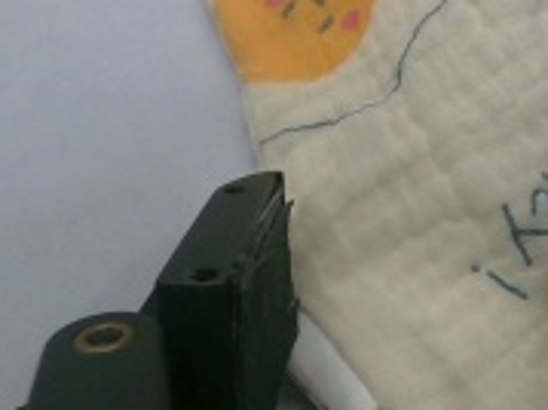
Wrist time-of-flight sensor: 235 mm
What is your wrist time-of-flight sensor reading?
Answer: It reads 235 mm.
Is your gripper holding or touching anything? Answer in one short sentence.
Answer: My gripper is right up against the edge of a cream cloth, but I can't tell whether it's gripping it.
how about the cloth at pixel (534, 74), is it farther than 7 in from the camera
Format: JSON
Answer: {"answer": false}
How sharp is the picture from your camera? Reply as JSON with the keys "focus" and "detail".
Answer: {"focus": "soft", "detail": "low"}
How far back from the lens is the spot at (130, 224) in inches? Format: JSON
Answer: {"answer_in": 4.8}
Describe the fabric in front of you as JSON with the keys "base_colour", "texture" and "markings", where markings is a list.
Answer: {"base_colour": "cream", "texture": "crinkled", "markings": ["thin dark wavy line", "dark lettering", "orange rounded shape with pink and dark marks"]}
